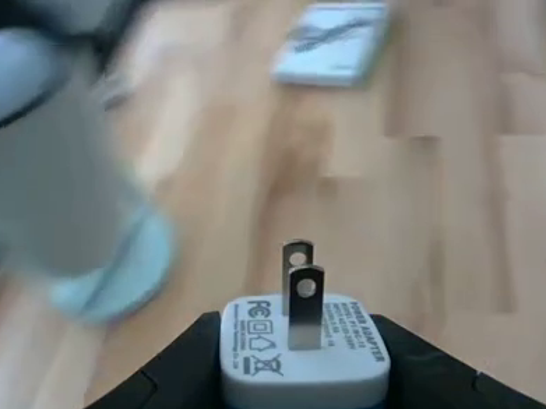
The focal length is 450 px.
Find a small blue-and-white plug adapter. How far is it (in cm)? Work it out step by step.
Location: (302, 355)
Endpoints: (221, 371), (388, 371)
Span in pixels = 388 - 221 = 167 px
Real span ≈ 2.9 cm
Depth = focal length × real span / span in pixels = 450 × 2.9 / 167 = 7.8 cm
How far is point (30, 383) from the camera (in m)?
0.325
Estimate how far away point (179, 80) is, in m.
0.485
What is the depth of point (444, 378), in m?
0.072
